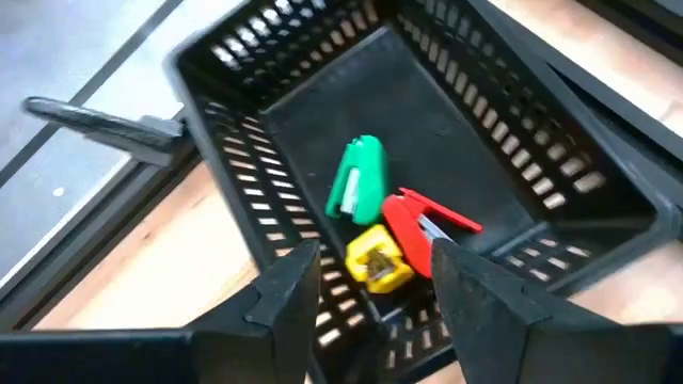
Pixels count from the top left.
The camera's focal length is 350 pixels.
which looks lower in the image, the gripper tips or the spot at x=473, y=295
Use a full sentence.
In the image, the spot at x=473, y=295 appears lower than the gripper tips.

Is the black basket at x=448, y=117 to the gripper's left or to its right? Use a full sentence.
To bring the tool in line with the black basket at x=448, y=117, nudge it right.

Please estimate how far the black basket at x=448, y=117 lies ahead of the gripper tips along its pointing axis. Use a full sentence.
The along-axis distance from the fingertips to the black basket at x=448, y=117 works out to 6.9 cm.

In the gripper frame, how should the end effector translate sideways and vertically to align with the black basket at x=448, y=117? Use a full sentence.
Aligning the claw with the black basket at x=448, y=117 in the tool frame takes 3.8 cm to the right and 3.2 cm up.

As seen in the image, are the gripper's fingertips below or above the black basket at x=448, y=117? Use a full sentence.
In the image, the gripper's fingertips are below the black basket at x=448, y=117.

